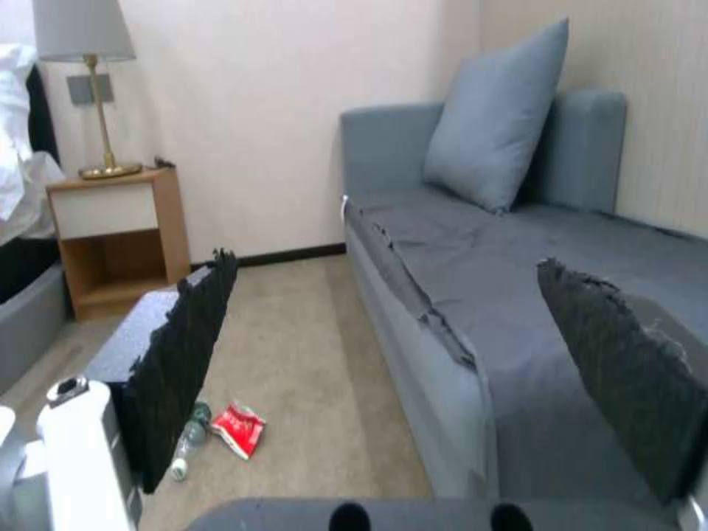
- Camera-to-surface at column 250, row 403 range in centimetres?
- 104.2 centimetres
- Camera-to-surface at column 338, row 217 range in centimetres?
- 197.0 centimetres
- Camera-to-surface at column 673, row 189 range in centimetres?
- 98.5 centimetres
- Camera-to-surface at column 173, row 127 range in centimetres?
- 174.0 centimetres
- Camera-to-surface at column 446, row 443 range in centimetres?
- 63.5 centimetres
